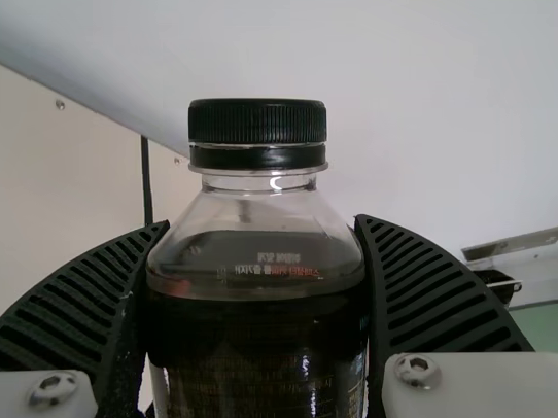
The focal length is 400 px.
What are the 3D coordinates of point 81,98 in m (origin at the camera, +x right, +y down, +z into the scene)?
(-0.343, -0.193, 0.712)

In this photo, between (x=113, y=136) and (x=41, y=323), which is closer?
(x=41, y=323)

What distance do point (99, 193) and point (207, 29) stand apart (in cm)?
29.6

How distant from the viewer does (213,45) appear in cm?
62.5

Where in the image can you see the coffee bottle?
[259,356]

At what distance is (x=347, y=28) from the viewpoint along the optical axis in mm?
595

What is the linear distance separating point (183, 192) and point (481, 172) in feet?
2.38

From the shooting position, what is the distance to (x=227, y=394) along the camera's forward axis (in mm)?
89

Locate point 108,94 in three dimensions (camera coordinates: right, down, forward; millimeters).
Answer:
(-297, -200, 712)

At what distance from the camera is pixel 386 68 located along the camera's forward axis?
65.8 centimetres

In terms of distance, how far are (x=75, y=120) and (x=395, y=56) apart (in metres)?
0.51

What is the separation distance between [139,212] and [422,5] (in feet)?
1.78

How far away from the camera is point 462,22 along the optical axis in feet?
1.93

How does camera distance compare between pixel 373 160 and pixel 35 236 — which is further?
pixel 373 160

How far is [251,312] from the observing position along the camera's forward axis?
0.09 m

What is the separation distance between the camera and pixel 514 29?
1.947ft

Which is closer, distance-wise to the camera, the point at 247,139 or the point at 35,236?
the point at 247,139

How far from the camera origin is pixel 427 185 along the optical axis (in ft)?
3.46
